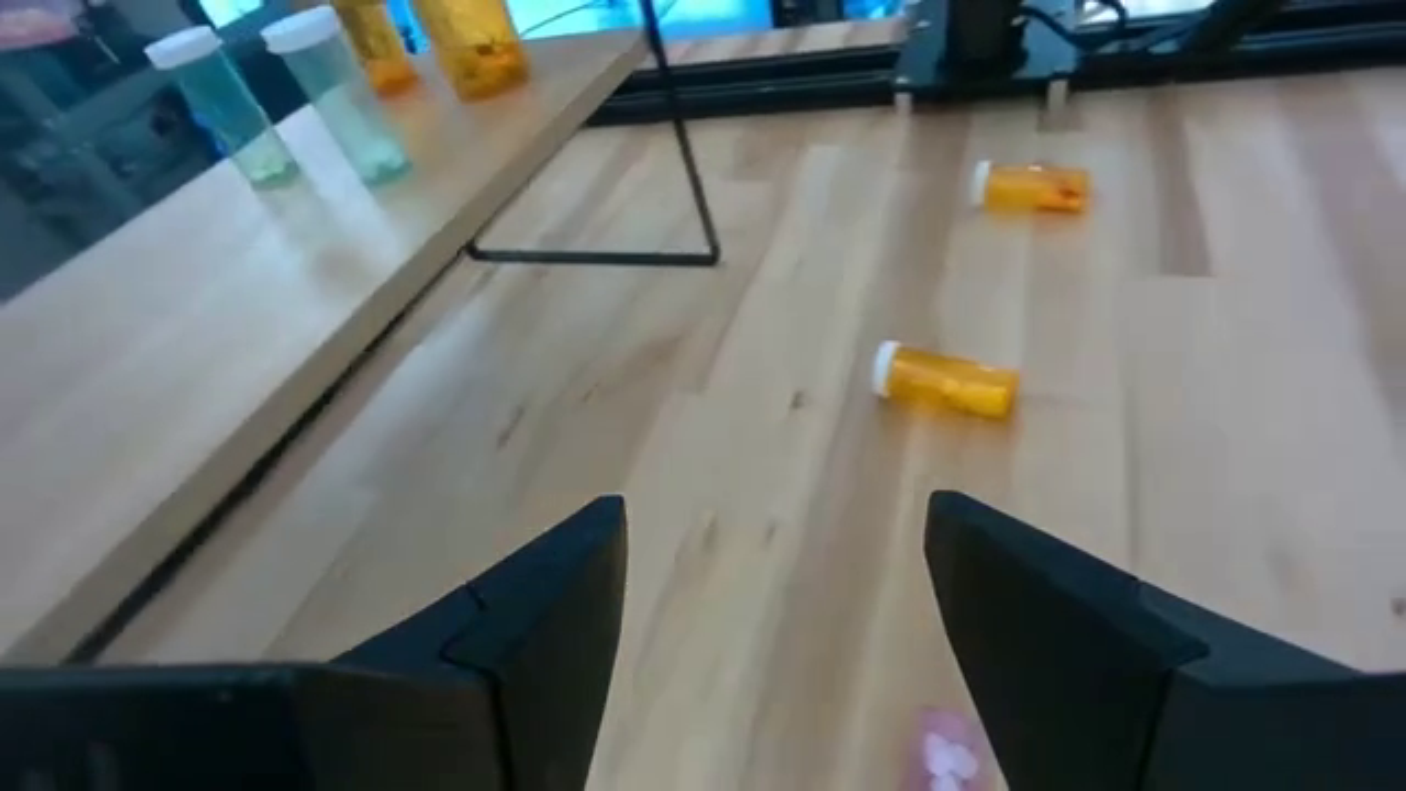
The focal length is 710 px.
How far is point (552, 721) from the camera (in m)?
0.072
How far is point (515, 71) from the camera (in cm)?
34.2
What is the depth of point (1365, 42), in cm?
44.3
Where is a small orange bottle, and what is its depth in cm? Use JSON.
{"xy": [919, 376], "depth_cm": 32.9}
